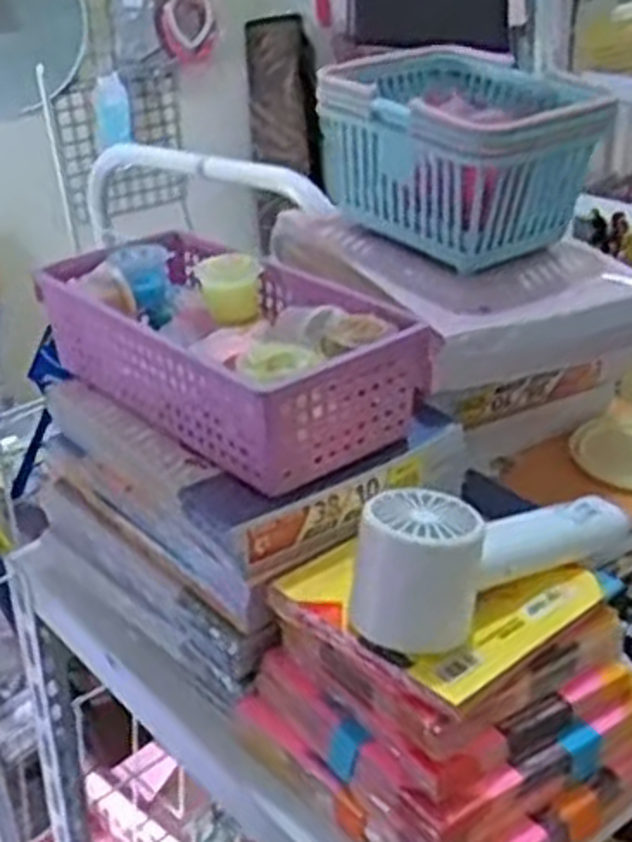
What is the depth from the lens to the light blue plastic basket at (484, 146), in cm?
69.2
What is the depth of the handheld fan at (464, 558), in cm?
52.1
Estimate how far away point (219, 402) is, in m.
0.609
